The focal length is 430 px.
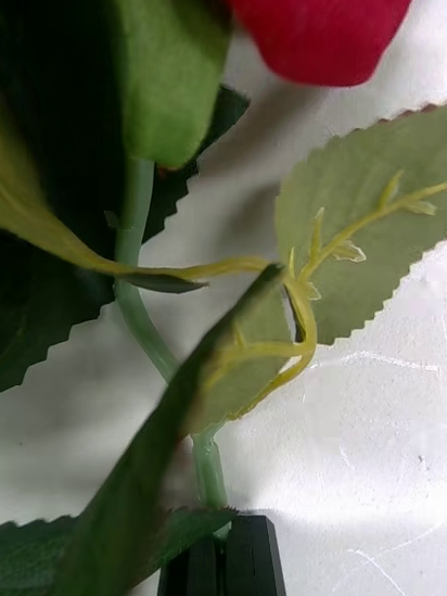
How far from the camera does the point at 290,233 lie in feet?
0.253

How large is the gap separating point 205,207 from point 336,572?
0.308ft

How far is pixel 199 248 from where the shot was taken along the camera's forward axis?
8.1 centimetres

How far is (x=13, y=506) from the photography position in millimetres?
93

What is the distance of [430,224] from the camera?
0.082 metres

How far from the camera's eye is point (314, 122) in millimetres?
77

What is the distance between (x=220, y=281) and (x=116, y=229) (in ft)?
0.069

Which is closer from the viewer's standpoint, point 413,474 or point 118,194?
point 118,194

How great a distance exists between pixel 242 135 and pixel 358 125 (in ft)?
0.068

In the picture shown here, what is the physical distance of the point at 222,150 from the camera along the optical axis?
7.7cm

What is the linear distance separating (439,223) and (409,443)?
4.8 cm

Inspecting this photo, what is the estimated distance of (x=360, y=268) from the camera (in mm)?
82

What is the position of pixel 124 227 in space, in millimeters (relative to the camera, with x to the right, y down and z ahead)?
(-17, -12, 72)

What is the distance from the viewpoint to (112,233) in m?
0.074

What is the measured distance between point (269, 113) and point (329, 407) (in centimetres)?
6.0

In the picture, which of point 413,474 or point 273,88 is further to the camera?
point 413,474

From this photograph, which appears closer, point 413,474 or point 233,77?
point 233,77

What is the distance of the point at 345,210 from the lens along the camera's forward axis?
0.078 metres

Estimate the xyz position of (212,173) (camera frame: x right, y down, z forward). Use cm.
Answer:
(-0.2, -2.2, 7.8)

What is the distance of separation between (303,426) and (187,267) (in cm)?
4.3

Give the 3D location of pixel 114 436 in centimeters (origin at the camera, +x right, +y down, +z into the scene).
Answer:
(-2.3, 2.9, 8.7)
